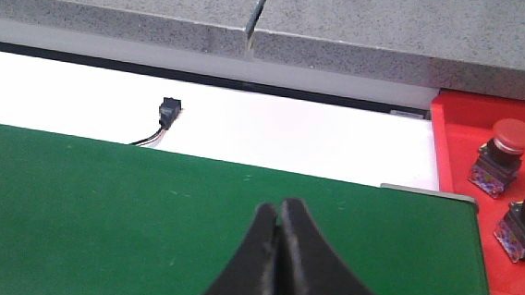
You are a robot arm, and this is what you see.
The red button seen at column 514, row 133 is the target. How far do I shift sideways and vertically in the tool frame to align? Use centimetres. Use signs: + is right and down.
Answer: (+21, +9)
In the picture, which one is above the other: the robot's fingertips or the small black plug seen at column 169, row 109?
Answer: The small black plug seen at column 169, row 109.
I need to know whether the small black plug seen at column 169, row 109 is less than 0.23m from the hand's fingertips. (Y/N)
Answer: N.
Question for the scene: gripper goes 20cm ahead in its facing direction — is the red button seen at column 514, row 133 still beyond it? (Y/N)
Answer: Y.
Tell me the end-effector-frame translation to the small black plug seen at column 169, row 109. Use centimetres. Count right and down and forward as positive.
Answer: (-13, +11, +38)
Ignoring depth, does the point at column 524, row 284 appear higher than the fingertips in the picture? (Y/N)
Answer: N.
